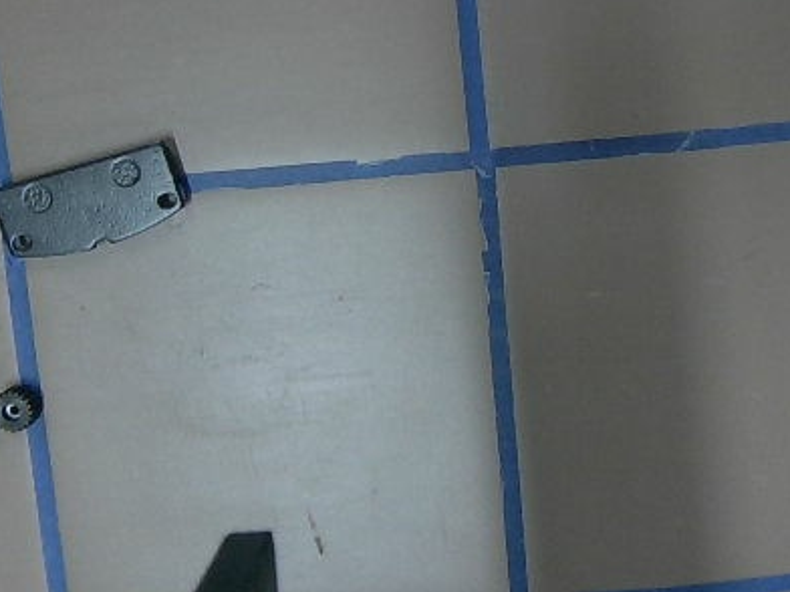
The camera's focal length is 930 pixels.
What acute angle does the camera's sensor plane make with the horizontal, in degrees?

12 degrees

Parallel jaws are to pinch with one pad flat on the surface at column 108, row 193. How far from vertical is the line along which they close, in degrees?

1 degree

